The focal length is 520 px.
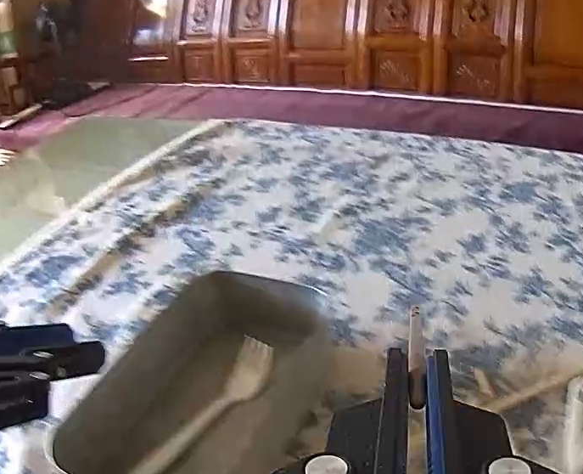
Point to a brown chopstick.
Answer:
(414, 336)

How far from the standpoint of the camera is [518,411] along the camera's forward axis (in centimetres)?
31.8

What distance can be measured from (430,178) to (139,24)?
5.242ft

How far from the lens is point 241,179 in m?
0.701

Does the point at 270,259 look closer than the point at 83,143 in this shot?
Yes

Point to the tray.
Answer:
(122, 430)

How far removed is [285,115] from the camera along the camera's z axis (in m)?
1.283

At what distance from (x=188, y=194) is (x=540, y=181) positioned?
0.450 m

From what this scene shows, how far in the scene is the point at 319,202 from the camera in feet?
2.022

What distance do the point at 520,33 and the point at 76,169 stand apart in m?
1.090

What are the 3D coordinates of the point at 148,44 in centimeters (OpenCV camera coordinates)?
(-56.2, -70.2, 182.4)

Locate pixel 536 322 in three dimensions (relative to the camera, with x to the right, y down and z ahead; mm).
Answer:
(198, 71, 390)

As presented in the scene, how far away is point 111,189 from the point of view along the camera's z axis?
0.731 meters

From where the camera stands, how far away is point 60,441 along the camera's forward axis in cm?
29.1

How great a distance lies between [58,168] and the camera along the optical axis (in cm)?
85.5

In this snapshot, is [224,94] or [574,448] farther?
[224,94]

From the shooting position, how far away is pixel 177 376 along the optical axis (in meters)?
0.395

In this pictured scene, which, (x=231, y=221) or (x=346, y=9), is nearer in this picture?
(x=231, y=221)

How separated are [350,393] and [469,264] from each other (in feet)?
0.624
